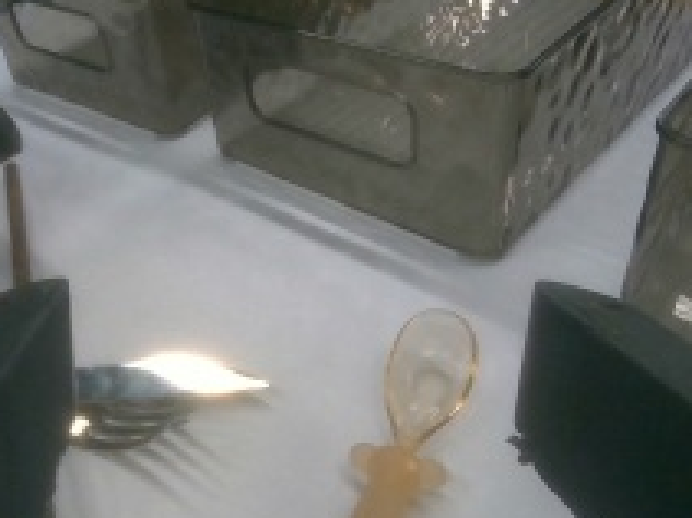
With the spot at pixel [611, 21] as zero, what's the depth of the spot at pixel [267, 178]? A rough figure will do. Tell me briefly.
Estimated 6 cm.

distance from the spot at pixel [487, 54] to the spot at pixel [441, 37]? A rough figure will do. Tell me briefly.
It comes to 3 cm.

Distance of the spot at pixel [477, 434] relative to the spot at pixel [611, 21]? A rough figure will do. Tell me briefly.
About 16 cm apart.

